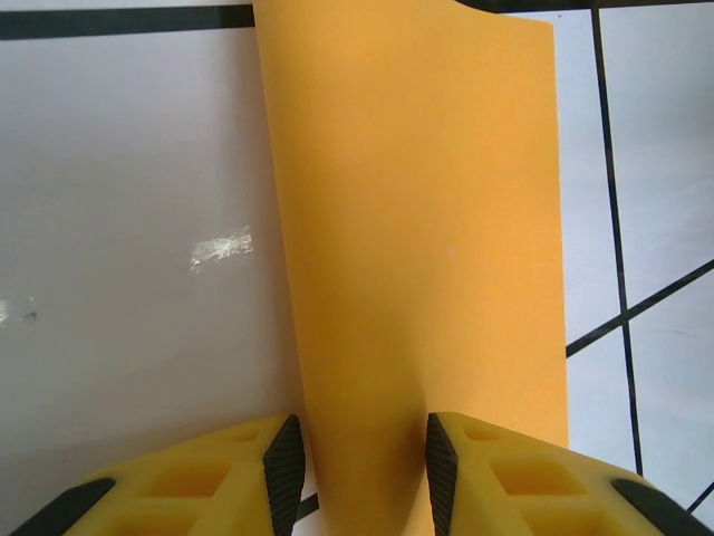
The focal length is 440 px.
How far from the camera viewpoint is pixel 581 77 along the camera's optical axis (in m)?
0.13

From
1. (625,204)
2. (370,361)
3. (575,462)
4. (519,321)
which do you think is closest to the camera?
(575,462)

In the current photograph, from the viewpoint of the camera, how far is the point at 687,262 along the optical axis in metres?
0.17

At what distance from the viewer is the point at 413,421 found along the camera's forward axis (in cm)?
10.1

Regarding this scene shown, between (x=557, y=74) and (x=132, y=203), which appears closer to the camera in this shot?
(x=132, y=203)

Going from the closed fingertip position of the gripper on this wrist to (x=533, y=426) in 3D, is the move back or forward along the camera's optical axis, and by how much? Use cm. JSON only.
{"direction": "forward", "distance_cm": 3.6}

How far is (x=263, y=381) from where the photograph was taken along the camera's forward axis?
8.9cm

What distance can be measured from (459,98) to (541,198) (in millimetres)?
40

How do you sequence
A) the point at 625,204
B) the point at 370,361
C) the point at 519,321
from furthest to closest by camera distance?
1. the point at 625,204
2. the point at 519,321
3. the point at 370,361

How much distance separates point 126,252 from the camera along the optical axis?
0.07m

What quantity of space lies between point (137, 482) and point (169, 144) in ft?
0.18

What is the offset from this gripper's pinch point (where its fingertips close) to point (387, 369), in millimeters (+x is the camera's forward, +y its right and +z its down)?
(1, 6, -13)

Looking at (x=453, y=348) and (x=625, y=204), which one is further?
(x=625, y=204)

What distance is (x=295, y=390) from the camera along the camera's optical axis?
0.305 ft

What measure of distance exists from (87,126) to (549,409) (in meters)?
0.14

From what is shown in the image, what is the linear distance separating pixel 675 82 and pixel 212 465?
7.31 inches

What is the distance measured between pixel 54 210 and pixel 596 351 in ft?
0.50

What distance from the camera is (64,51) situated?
0.07m

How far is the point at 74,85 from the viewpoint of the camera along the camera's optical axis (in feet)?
0.23

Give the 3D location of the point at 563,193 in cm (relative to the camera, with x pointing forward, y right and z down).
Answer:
(12.9, 6.1, -2.3)

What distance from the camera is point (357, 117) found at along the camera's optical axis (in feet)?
0.28

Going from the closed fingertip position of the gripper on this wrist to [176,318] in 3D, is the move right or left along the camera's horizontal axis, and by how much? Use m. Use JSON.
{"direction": "left", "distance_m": 0.034}

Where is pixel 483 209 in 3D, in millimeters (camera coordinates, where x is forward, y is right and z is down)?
(111, 33, -15)

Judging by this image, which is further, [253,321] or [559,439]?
[559,439]

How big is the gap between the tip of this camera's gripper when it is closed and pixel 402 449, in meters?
0.01

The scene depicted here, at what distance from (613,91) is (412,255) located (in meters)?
0.09

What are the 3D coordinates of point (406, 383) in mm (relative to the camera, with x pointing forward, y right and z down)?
(99, 12, 25)
